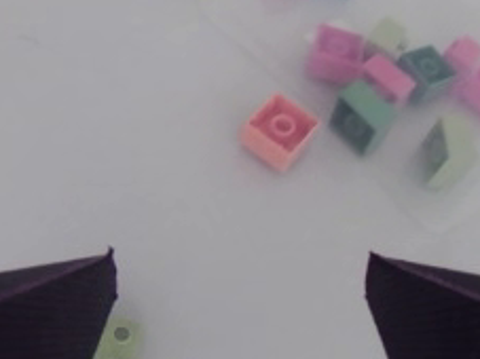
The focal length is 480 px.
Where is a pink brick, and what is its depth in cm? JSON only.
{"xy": [381, 72], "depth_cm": 22.8}
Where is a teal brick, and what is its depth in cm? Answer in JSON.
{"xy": [362, 115], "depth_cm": 26.4}
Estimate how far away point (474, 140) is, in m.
0.200
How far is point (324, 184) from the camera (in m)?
0.276
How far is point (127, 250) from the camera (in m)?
0.235
